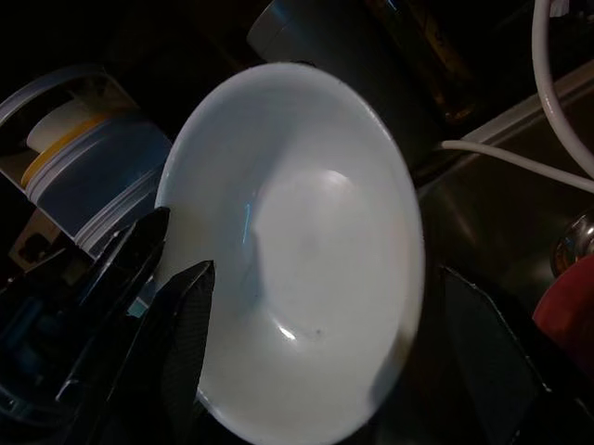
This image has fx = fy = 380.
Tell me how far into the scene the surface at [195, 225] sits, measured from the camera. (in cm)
18.6 centimeters

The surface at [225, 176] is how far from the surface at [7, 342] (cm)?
11.6 centimeters

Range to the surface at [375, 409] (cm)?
11.9 centimeters

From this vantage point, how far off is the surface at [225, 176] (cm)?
18.1 centimeters

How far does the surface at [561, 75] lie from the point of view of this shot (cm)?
38.3 centimeters

